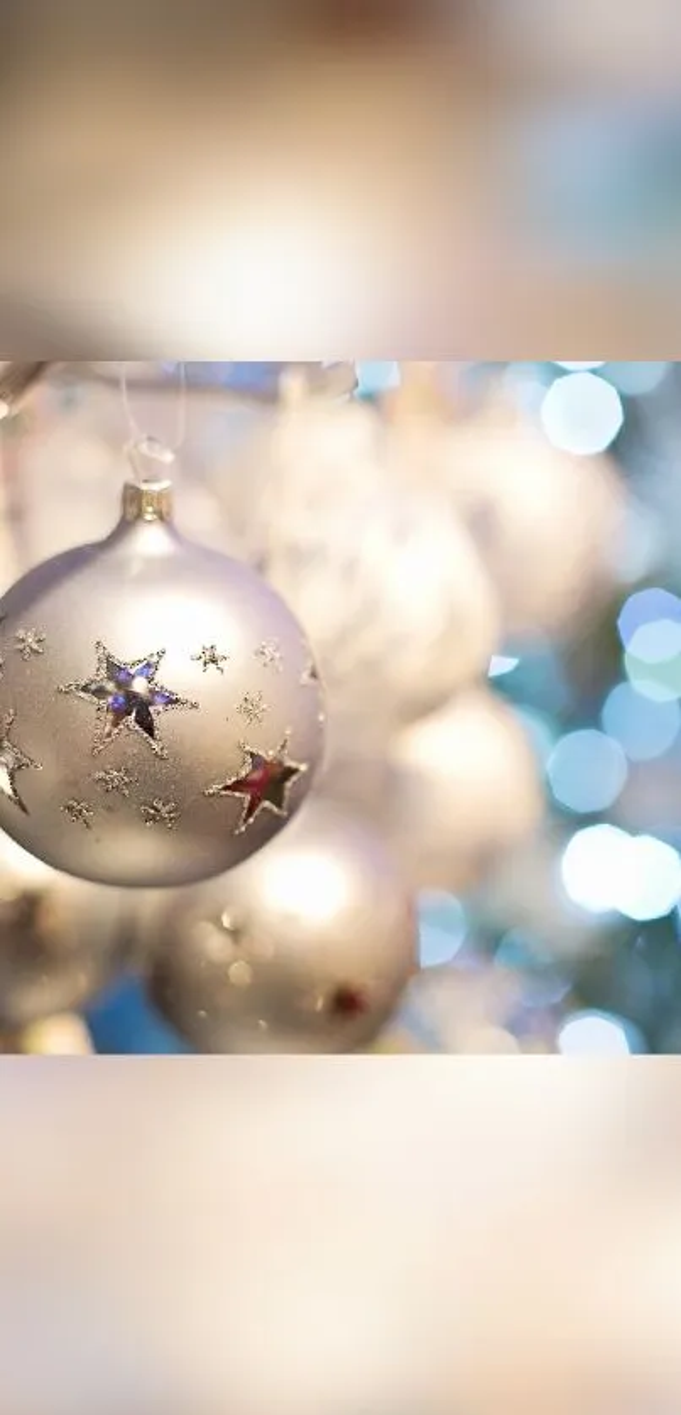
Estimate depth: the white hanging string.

Roughly 57.1 cm

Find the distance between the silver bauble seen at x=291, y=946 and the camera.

Roughly 54.2 cm

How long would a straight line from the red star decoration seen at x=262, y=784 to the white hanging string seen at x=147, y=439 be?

Roughly 11.2 cm

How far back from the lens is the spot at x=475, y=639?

Roughly 57.1 cm

